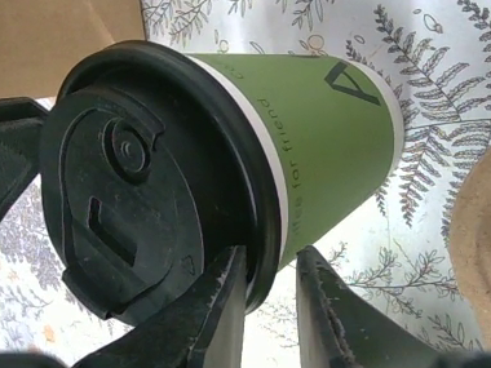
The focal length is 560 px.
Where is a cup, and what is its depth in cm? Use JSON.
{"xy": [212, 151], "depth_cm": 14.2}
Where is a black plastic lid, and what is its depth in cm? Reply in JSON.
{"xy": [159, 184], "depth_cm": 14.6}
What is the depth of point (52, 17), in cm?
27.0
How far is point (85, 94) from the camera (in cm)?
14.9
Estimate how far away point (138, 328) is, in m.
0.09
